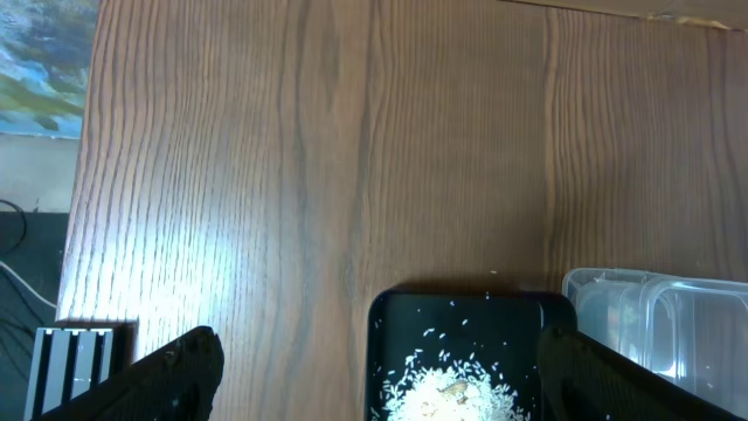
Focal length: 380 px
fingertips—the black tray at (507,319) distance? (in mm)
Estimated at 313 mm.
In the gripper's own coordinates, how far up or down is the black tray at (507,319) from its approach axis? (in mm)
You'd move 186 mm down.
